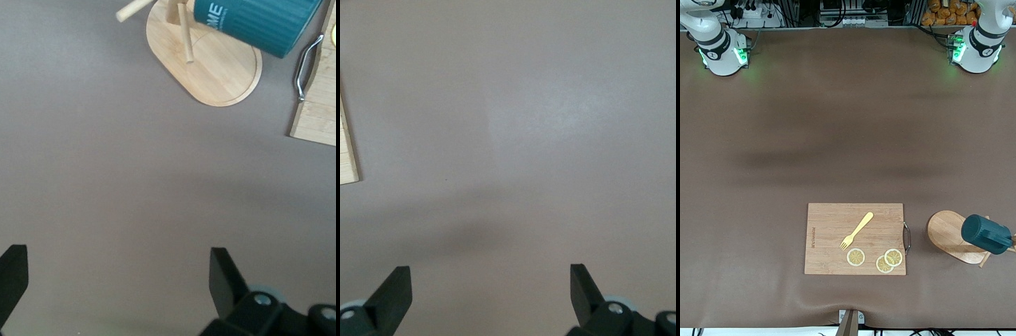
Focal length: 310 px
What's the camera's distance to the cup at column 256, row 1? Measure in centimetres. Digits only.
26.2
To point the jaws dead-on at the cup at column 256, row 1, how much should they move horizontally and vertically in the tool frame? Measure in centimetres.
right: 11.0 and up: 17.8
